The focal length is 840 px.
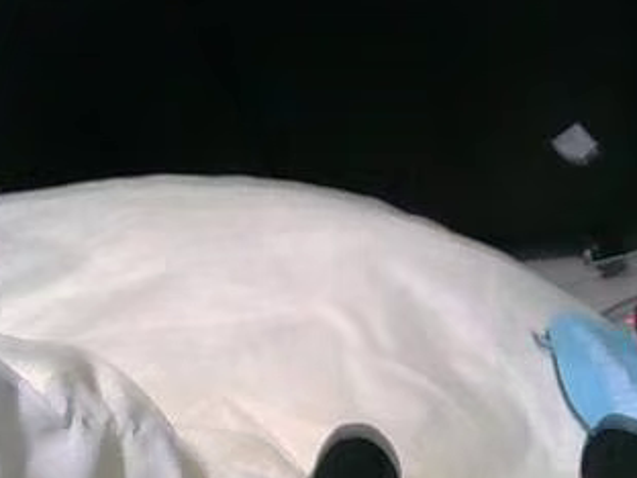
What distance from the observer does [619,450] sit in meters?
0.091

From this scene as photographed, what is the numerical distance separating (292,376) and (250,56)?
2.286 feet

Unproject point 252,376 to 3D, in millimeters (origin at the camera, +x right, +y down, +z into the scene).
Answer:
(-24, 50, 305)

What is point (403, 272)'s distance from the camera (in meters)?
0.340

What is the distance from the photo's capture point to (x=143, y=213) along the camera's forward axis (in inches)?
16.60

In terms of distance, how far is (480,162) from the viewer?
0.969 metres

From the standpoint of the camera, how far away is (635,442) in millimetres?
91

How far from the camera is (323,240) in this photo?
0.359 metres

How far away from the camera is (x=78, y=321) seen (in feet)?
1.179

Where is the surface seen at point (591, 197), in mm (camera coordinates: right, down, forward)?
(321, -50, 964)

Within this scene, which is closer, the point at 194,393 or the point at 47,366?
the point at 47,366

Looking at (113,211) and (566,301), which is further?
(113,211)

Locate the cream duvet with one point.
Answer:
[286, 311]

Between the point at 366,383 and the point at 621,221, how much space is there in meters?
0.771

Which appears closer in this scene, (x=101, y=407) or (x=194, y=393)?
(x=101, y=407)

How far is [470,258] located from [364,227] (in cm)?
4.8

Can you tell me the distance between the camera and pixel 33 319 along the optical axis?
372 millimetres

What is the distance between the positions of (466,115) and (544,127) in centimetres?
8.7
